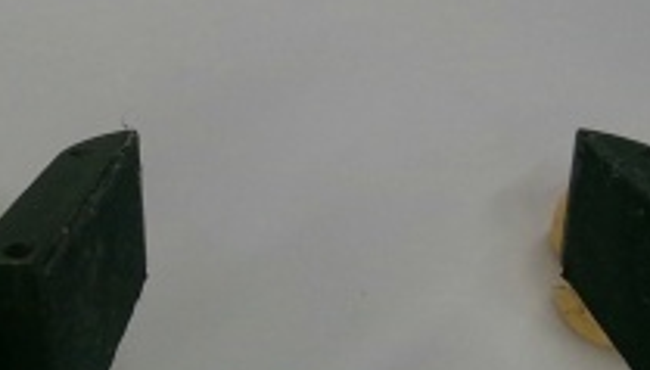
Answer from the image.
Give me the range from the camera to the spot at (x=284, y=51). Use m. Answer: Its depth is about 0.273 m.
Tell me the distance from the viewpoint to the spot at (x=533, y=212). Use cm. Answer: About 23.7 cm.
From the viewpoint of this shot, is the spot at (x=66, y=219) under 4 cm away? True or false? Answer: False.
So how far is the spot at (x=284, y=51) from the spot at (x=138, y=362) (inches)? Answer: Roughly 5.3 in in a straight line.
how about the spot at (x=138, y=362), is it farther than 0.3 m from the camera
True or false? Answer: False.
